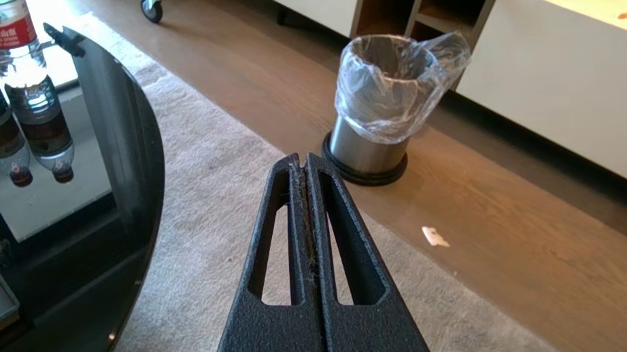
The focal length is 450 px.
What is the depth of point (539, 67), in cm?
105.7
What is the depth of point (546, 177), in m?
1.191
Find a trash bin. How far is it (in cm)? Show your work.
Position in the image: (395, 66)
Edges: (339, 68), (425, 119)
Apparent size = sqrt((425 - 339)^2 + (119 - 68)^2) = 100 px
Real size: about 22.1 cm
Depth = focal length * real size / apparent size = 450 * 22.1 / 100 = 99.5 cm
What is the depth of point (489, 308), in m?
0.916
